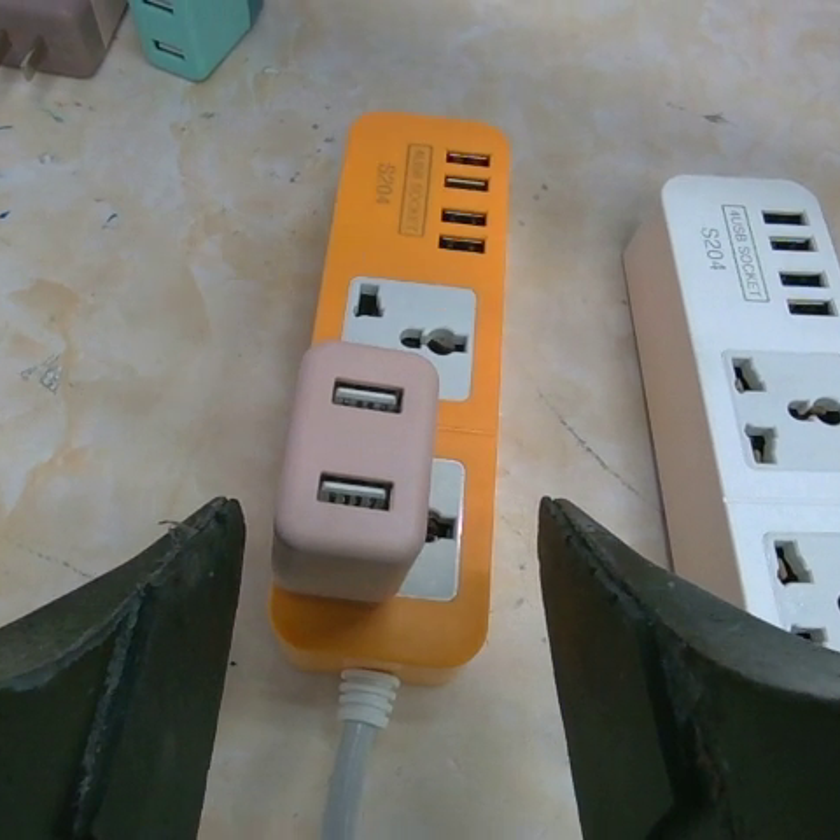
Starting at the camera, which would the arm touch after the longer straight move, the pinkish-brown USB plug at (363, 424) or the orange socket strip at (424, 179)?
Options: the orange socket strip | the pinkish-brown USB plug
the orange socket strip
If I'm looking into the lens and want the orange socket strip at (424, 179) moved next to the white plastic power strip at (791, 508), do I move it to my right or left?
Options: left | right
left
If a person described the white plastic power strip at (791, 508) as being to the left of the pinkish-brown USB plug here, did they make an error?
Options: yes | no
yes
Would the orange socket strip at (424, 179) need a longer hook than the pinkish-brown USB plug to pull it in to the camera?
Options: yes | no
yes
